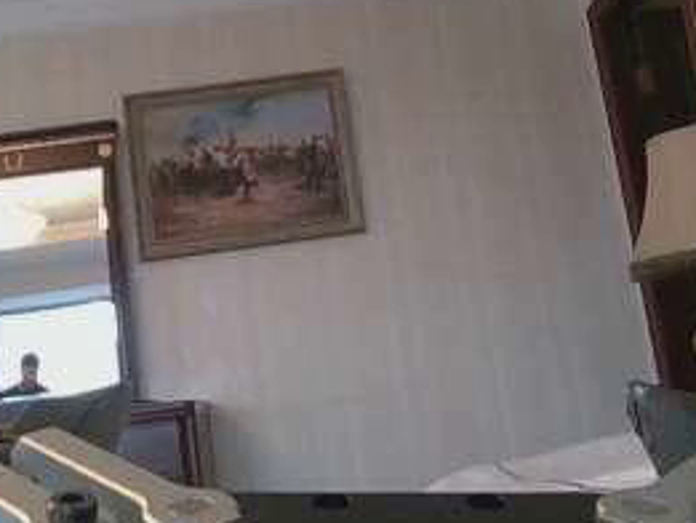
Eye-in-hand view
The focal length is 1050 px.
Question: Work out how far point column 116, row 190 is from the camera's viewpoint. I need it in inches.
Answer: 142.9 inches

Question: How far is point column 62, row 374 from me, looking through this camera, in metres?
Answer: 3.532 metres

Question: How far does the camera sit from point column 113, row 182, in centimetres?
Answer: 363.7 centimetres

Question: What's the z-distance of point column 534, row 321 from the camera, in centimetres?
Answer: 365.0 centimetres

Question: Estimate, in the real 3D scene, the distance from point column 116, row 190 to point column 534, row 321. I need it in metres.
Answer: 1.519 metres

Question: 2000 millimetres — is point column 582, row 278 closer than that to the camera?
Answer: No

